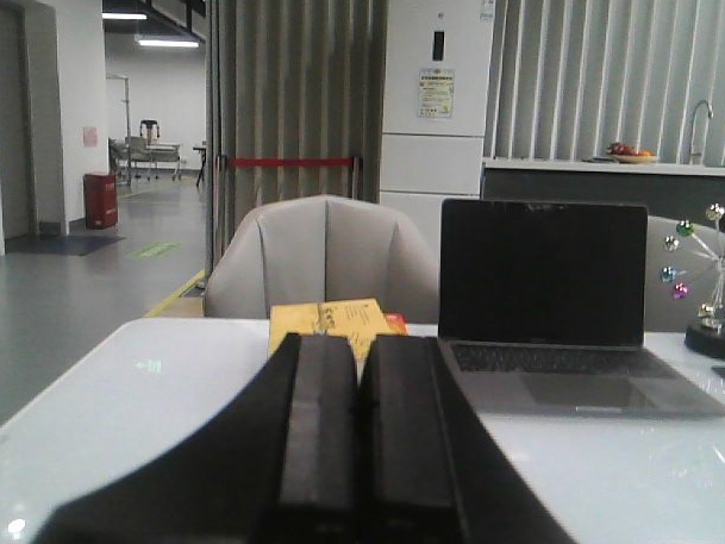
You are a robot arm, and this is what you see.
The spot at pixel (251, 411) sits 8.8 centimeters from the camera.
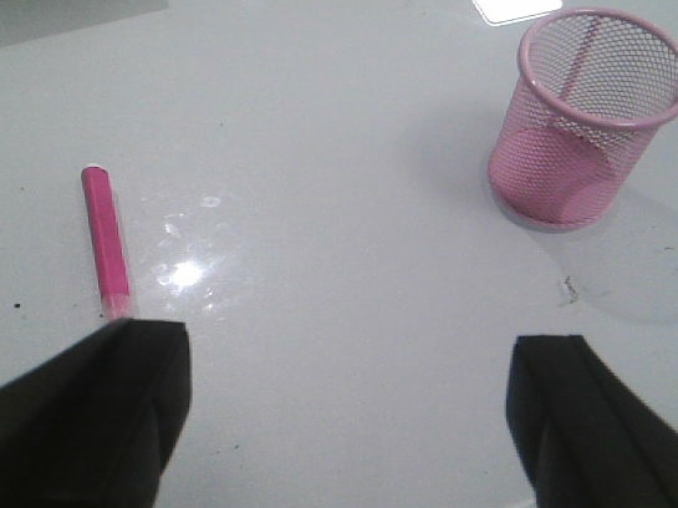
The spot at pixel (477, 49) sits 45.9 centimeters from the camera.
